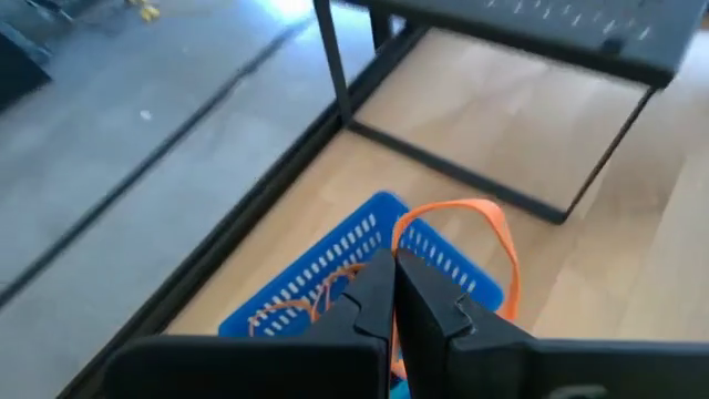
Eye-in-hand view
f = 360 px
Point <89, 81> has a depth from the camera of 2.02 m.
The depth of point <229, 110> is 1.70 m.
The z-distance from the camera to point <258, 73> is 1.81 m.
